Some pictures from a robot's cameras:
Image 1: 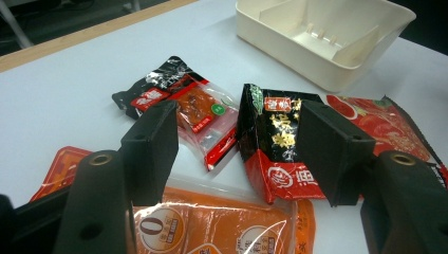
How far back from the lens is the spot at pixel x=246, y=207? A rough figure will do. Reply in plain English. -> Roughly 8 inches.
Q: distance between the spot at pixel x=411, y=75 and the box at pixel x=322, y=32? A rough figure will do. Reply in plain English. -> It comes to 6 inches.
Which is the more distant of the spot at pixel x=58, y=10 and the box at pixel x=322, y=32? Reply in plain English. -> The spot at pixel x=58, y=10 is farther.
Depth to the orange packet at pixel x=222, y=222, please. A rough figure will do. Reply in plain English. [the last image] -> Roughly 8 inches from the viewpoint.
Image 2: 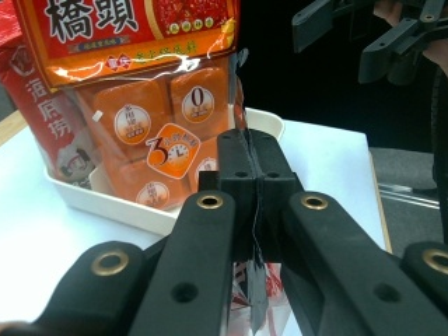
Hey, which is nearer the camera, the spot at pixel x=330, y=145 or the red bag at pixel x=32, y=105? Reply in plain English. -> Closer: the red bag at pixel x=32, y=105
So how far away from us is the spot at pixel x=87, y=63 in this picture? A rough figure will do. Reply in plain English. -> 10 inches.
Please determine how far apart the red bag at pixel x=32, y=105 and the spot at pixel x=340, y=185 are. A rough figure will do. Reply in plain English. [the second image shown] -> 14 inches
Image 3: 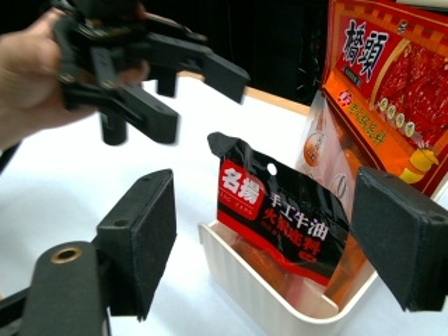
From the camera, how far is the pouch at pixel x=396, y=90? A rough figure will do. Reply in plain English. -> Close to 7 inches.
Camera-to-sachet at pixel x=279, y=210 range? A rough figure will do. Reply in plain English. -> About 8 inches from the camera.
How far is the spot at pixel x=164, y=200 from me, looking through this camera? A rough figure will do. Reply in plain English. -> 3 inches or so.
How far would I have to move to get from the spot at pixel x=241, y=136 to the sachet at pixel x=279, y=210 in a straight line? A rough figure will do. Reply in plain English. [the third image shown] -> Straight line: 13 inches.
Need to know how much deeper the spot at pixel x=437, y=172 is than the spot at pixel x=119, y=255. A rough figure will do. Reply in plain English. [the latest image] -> Roughly 3 inches.
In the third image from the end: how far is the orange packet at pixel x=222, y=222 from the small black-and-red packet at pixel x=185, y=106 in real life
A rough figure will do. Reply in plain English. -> approx 5 inches
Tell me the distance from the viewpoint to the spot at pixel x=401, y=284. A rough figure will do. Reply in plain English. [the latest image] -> 3 inches or so.
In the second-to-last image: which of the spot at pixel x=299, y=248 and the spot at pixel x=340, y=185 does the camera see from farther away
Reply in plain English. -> That's the spot at pixel x=340, y=185.
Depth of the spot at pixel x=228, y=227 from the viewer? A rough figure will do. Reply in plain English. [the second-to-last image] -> That's 3 inches.
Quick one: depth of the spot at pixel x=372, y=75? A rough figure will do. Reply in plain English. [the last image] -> 8 inches.
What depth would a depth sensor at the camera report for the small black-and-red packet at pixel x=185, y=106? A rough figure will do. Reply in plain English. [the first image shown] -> The depth is 11 inches.
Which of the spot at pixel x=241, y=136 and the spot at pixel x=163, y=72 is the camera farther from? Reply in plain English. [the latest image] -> Looks like the spot at pixel x=241, y=136.
